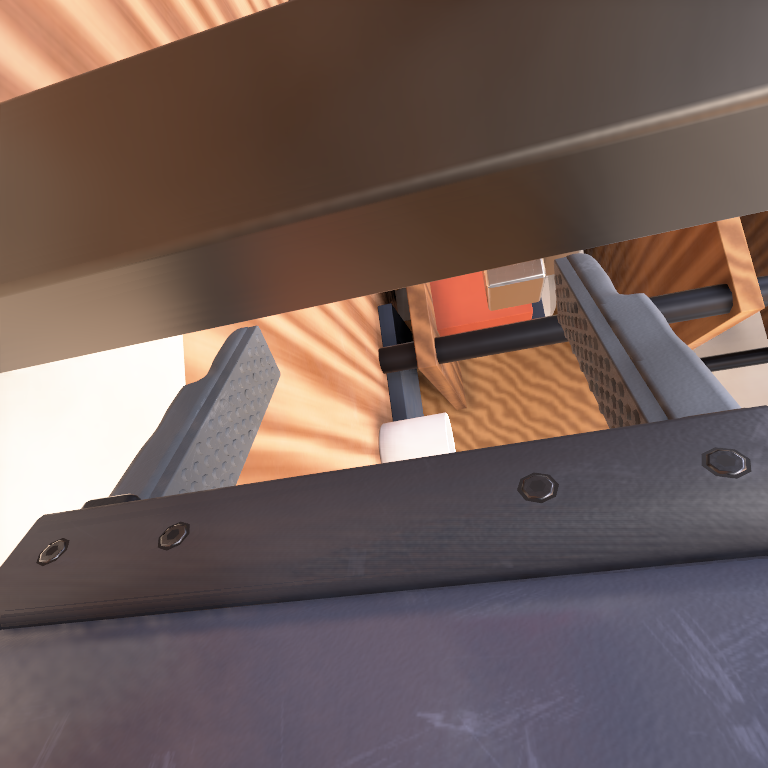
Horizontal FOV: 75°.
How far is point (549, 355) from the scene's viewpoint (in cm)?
133.1

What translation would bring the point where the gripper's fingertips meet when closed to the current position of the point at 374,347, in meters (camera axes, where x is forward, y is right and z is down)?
(0.607, -0.021, -0.037)

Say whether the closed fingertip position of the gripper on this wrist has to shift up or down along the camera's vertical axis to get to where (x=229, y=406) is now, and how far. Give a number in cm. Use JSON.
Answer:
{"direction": "down", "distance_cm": 2.5}

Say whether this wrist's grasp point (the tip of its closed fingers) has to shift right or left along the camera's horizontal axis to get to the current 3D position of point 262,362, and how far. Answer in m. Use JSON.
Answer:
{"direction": "left", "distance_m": 0.044}

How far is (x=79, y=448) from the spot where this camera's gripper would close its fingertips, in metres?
0.129

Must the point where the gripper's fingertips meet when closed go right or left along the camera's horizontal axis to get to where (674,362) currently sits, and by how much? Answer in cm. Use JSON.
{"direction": "right", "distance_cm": 4.7}

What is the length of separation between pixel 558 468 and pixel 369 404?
610mm

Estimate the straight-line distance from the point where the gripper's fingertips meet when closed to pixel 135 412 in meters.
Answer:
0.132

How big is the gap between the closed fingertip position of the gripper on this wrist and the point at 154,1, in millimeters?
306

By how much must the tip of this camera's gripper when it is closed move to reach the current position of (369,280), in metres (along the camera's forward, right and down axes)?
(-0.050, -0.009, -0.002)

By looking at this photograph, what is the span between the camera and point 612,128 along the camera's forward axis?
0.067 m

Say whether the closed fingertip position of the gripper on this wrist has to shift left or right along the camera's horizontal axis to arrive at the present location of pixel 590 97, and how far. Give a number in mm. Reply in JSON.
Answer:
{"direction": "right", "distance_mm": 22}

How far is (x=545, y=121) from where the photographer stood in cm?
6.9

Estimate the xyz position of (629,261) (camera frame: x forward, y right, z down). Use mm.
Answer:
(1082, 536, -268)

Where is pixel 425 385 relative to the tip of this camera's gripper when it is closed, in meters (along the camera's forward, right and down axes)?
(1.242, 0.111, 0.024)

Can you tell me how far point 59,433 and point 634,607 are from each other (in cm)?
19.0

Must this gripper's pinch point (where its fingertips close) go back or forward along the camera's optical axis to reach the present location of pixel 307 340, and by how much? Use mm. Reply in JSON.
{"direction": "forward", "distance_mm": 321}

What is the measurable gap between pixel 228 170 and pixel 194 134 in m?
0.010

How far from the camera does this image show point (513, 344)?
73.8cm

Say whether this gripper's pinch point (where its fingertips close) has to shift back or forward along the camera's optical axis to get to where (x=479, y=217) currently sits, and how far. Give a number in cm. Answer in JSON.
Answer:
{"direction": "back", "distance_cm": 7.1}
